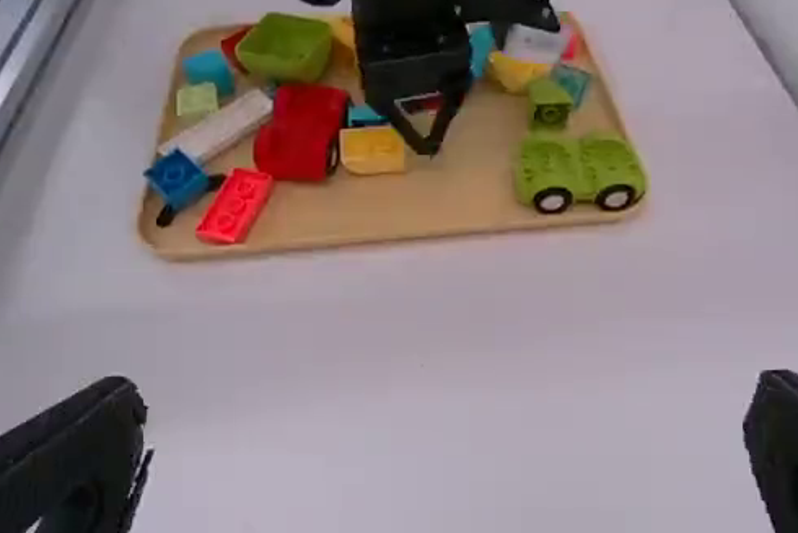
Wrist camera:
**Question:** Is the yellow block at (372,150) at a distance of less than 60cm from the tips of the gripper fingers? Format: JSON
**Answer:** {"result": true}

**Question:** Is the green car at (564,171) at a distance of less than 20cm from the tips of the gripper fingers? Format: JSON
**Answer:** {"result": false}

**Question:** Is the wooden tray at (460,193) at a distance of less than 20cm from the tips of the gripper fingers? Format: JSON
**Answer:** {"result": false}

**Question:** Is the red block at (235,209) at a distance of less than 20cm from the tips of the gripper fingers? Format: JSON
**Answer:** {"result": false}

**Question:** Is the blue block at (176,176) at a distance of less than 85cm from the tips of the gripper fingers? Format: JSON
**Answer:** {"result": true}

